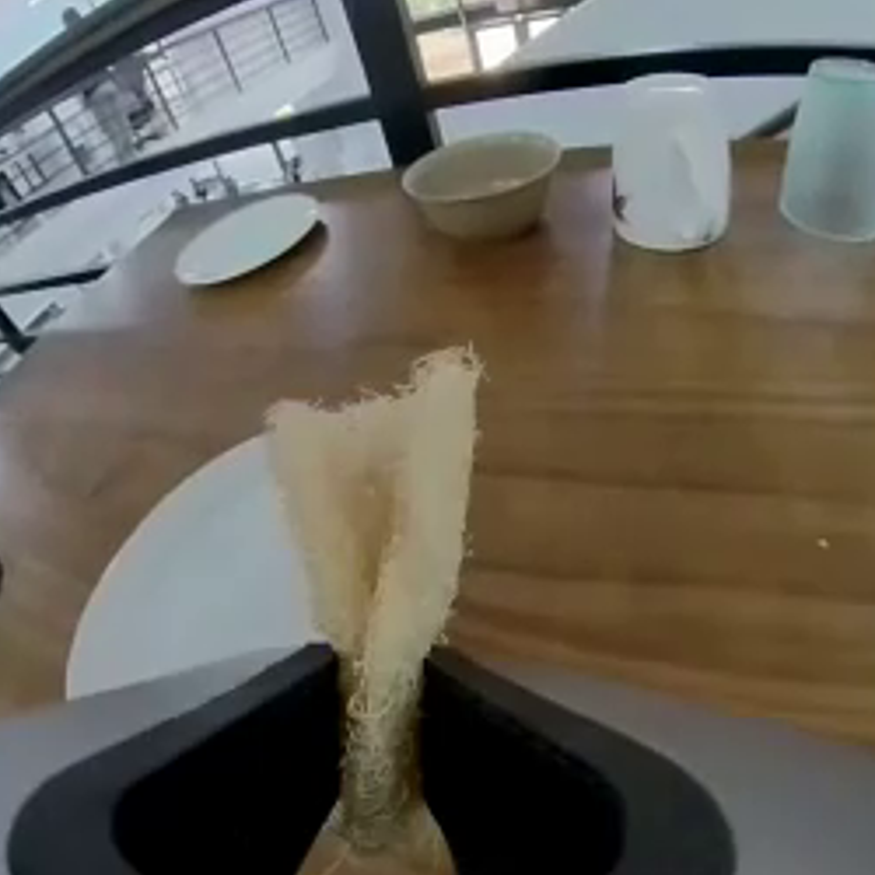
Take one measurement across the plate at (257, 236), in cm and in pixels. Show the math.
True span ≈ 14.9 cm
Opposite edges: (176, 274), (314, 205)
Span in pixels = √((314 - 176)² + (274 - 205)²) = 154 px
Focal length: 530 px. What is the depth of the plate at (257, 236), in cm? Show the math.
Distance from the camera = focal length × true span / span in pixels = 530 × 14.9 / 154 = 51.3 cm
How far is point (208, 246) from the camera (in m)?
0.514
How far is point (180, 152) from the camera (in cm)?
70.7
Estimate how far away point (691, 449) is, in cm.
21.7
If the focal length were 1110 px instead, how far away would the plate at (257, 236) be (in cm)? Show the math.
Distance from the camera = focal length × true span / span in pixels = 1110 × 14.9 / 154 = 107.4 cm
